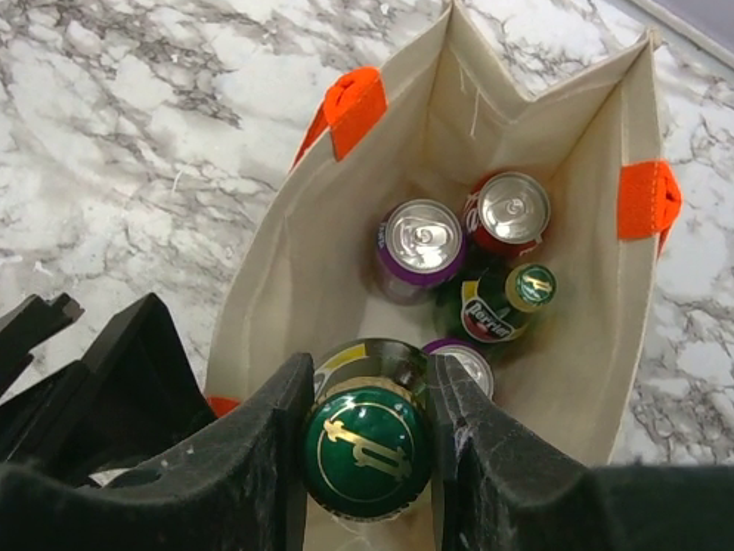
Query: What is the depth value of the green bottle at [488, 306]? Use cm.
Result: 38.9
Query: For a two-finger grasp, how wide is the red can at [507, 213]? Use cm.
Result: 6.1
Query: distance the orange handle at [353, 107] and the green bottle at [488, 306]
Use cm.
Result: 16.8
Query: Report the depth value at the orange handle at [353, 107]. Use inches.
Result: 11.0
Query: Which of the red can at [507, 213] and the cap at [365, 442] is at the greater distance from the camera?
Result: red can
